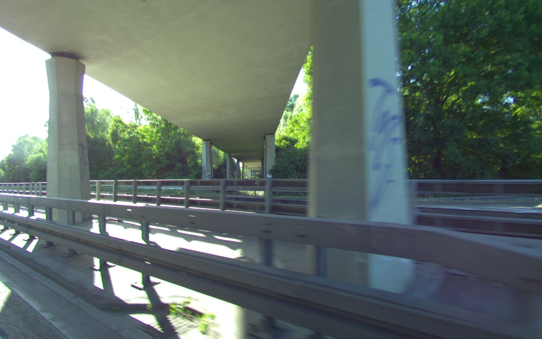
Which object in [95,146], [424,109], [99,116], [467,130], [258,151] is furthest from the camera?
[99,116]

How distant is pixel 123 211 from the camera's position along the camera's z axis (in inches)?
463

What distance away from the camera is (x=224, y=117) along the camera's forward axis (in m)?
22.3

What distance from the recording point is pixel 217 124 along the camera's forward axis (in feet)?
82.6

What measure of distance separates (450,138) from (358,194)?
21.1 meters

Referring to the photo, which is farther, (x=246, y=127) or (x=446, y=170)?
(x=246, y=127)

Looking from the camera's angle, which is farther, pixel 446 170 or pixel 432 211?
pixel 446 170

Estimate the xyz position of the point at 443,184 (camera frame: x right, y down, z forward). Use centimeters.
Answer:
(1258, 111, 2422)

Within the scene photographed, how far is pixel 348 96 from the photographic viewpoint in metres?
3.49

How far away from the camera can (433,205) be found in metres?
14.5

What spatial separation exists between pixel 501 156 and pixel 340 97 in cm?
2347

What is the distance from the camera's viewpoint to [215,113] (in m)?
20.5

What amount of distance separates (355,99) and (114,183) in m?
9.30

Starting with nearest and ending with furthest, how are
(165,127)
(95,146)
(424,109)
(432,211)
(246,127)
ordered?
(432,211) < (424,109) < (246,127) < (165,127) < (95,146)

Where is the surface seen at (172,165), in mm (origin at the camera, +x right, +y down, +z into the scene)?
(-12657, -533, 40493)

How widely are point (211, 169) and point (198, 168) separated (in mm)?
1416

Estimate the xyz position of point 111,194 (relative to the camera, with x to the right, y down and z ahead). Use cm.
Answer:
(-587, 87, 1151)

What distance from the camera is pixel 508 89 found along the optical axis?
18311mm

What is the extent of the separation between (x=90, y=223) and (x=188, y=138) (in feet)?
138

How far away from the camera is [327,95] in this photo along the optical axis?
11.8 ft

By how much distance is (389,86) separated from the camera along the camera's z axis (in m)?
3.46

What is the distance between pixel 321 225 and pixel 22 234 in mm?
7825
